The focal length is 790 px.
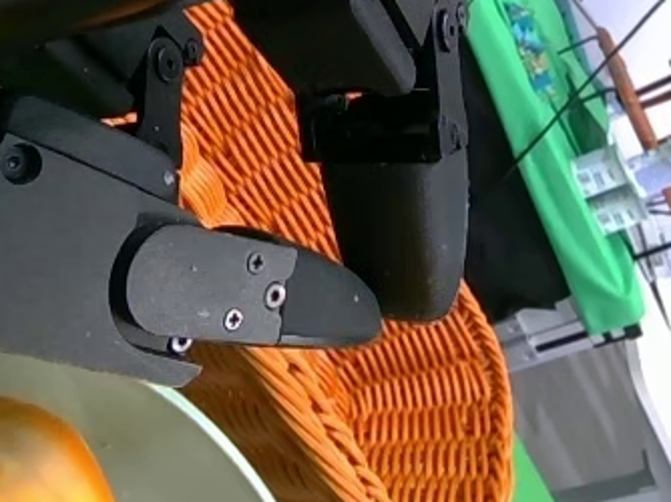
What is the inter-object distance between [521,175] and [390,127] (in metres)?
0.789

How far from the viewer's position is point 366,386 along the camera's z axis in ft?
1.404

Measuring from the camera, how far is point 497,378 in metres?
0.422

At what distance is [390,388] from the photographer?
0.428m

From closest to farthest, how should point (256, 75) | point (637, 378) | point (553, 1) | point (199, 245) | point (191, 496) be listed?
point (199, 245) → point (191, 496) → point (256, 75) → point (637, 378) → point (553, 1)

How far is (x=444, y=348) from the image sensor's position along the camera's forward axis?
0.430 meters

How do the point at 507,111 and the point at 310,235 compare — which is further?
the point at 507,111

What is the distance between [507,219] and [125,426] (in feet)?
2.582

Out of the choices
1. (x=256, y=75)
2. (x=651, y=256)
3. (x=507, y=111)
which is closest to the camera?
(x=256, y=75)

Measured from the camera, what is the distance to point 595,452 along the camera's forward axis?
1.446 m

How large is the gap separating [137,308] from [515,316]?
3.020ft

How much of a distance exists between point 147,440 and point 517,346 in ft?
2.843

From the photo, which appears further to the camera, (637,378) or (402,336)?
(637,378)

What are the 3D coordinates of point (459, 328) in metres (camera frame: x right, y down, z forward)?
(0.066, 0.041, 0.429)

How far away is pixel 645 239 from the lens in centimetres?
107.2

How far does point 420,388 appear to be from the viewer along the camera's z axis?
0.426 metres

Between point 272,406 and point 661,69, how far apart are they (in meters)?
1.930

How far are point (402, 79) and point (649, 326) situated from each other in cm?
115.8

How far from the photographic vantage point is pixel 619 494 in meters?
1.199

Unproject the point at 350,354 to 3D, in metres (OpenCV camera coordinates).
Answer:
(0.008, 0.054, 0.426)

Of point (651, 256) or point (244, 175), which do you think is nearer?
point (244, 175)

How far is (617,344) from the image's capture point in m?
0.994

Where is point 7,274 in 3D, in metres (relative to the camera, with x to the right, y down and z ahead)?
(-0.038, 0.003, 0.094)
